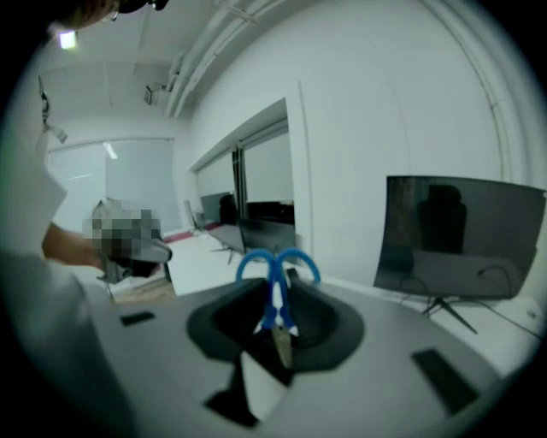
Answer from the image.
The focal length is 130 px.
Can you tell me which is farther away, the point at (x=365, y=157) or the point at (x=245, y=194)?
The point at (x=245, y=194).
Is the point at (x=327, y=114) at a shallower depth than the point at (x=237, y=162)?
Yes.
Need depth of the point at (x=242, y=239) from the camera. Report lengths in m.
Roughly 0.70 meters.
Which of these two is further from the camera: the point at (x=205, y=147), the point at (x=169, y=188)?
The point at (x=169, y=188).
